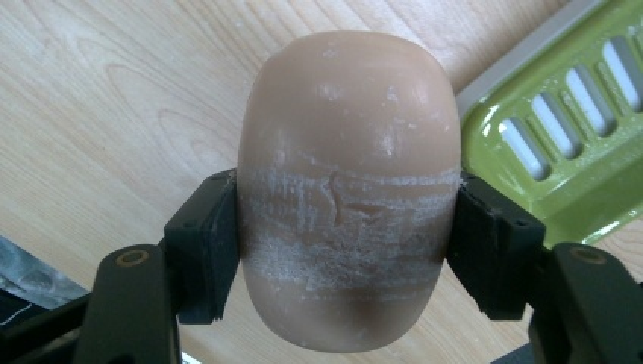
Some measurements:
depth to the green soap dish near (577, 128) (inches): 6
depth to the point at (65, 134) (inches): 7
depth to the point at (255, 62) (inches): 6
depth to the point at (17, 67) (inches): 6
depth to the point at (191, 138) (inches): 7
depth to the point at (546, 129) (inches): 6
